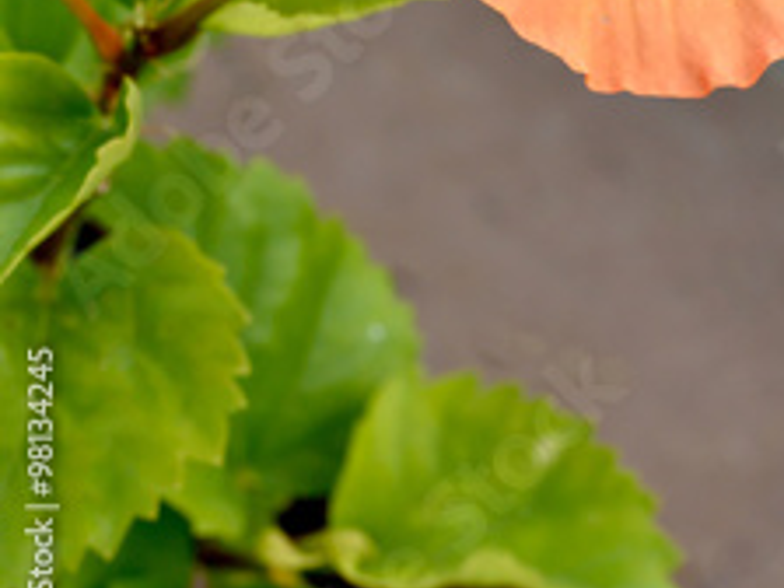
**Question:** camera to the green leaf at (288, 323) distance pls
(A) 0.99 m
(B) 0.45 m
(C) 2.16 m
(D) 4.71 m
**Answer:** B

